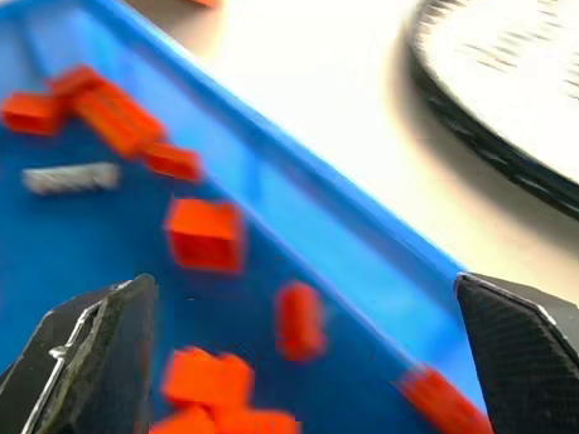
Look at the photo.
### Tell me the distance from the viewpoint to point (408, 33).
From the viewpoint of this photo, point (408, 33) is 37.4 cm away.

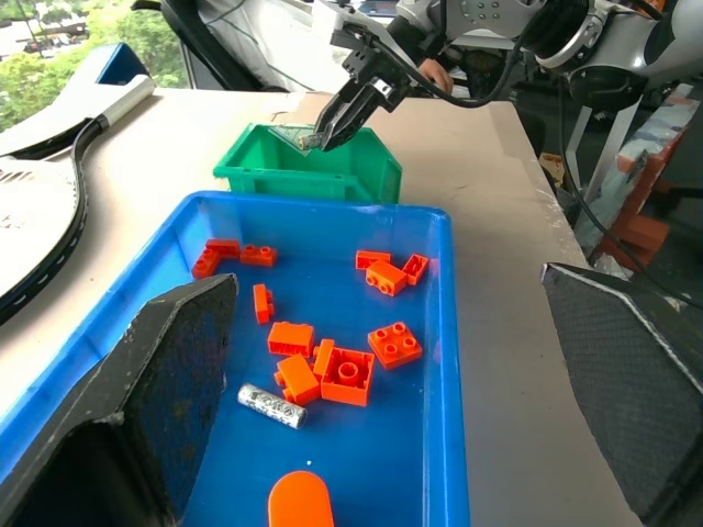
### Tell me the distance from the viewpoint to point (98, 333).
From the viewpoint of this photo, point (98, 333) is 26.4 cm away.

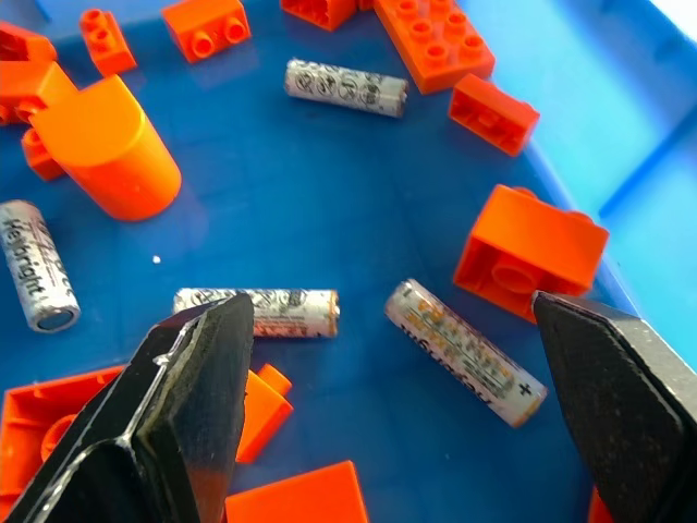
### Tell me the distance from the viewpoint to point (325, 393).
From the viewpoint of this photo, point (325, 393) is 12.0 cm away.

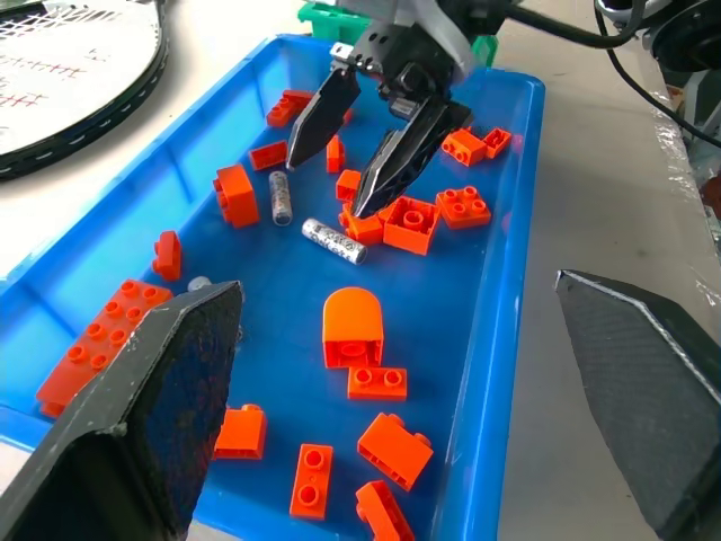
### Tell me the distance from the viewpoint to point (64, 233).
From the viewpoint of this photo, point (64, 233) is 21.8 cm away.

